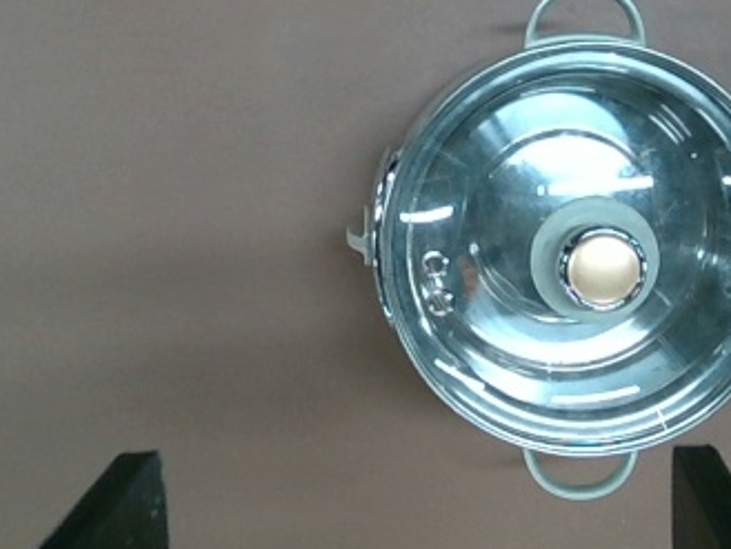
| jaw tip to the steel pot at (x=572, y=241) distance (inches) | 11.7 |
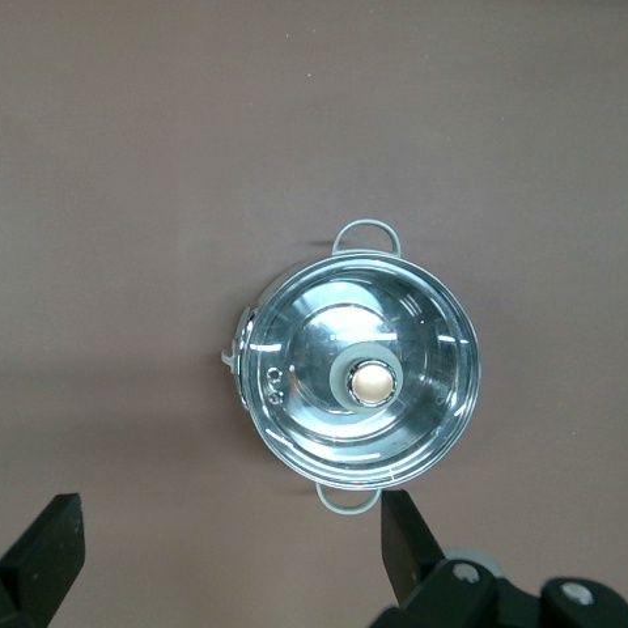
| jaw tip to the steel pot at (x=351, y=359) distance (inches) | 12.8 |
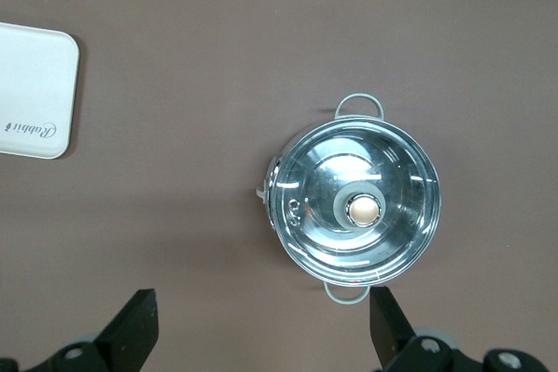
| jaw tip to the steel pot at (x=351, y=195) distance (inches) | 12.7 |
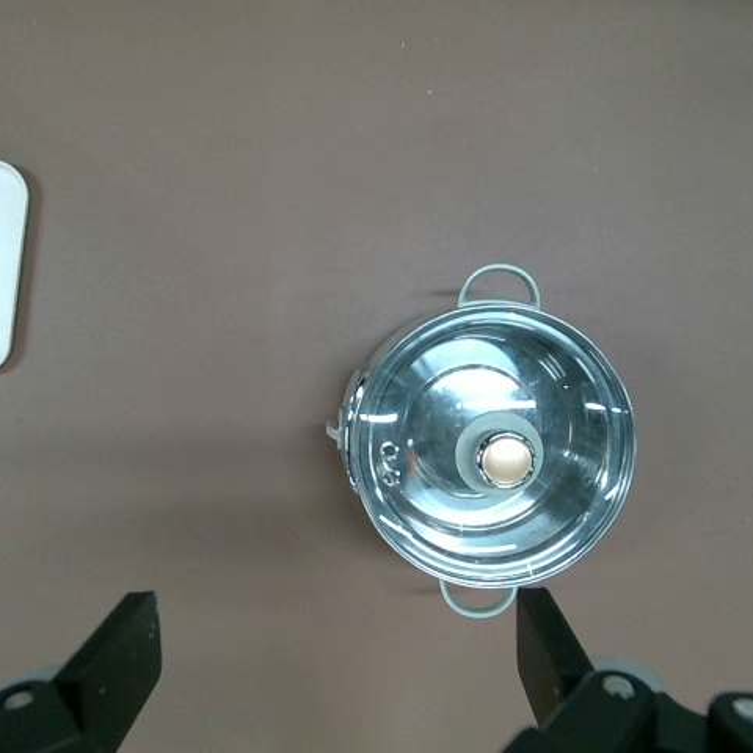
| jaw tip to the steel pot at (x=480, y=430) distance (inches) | 12.9 |
